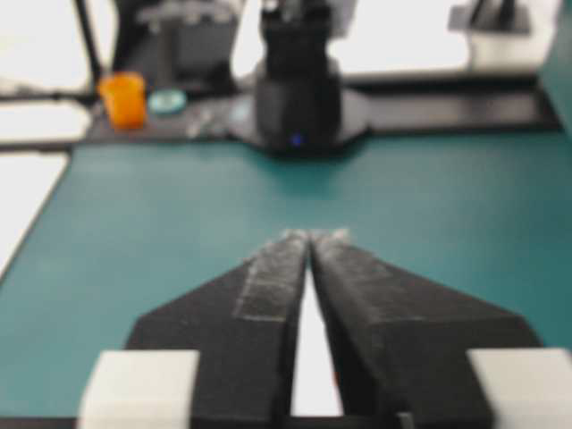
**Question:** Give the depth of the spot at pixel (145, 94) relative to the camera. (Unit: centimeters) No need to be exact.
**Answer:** The depth is 89 centimeters.

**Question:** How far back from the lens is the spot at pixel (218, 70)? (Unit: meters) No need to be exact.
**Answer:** The camera is 0.92 meters from the spot at pixel (218, 70).

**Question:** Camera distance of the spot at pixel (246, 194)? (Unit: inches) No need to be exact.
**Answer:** I'd say 27 inches.

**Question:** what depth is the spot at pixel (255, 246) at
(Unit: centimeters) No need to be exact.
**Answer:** Approximately 61 centimeters.

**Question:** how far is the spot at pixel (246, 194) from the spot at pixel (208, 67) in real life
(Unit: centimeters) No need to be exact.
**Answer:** Approximately 44 centimeters.

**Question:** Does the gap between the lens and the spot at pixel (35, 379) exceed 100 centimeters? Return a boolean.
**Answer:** False

